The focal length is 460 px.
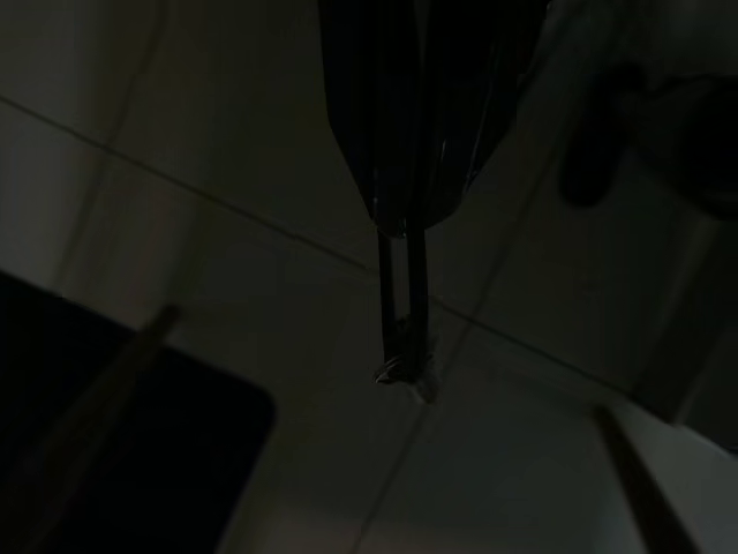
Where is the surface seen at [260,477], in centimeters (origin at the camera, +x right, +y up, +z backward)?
(-18.3, -32.0, -75.9)

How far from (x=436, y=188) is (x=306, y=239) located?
614 mm

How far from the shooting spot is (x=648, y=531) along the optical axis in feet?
1.48

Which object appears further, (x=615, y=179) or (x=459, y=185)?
(x=615, y=179)

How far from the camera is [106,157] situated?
68.8cm

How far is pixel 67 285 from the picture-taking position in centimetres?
71.4

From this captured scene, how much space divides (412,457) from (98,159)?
671 mm

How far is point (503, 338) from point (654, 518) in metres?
0.30

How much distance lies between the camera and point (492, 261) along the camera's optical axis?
682 millimetres

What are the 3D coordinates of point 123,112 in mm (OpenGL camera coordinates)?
(-369, 258, -681)

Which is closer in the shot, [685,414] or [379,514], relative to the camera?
[685,414]

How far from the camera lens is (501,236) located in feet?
2.22

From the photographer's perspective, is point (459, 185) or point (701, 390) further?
point (701, 390)

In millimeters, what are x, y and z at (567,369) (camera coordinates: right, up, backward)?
(304, -131, -701)

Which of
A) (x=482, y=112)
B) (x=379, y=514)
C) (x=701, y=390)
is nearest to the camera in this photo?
(x=482, y=112)

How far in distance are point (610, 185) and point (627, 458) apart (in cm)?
37.3

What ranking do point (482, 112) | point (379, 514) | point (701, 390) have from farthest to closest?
point (379, 514)
point (701, 390)
point (482, 112)

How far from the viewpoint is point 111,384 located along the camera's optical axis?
19.46 inches

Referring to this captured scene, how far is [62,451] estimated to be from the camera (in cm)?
40.6

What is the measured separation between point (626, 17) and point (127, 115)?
2.381 feet

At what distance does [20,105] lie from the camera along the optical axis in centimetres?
69.2

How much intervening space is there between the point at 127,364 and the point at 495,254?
0.51 m

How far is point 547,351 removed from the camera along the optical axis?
27.50 inches
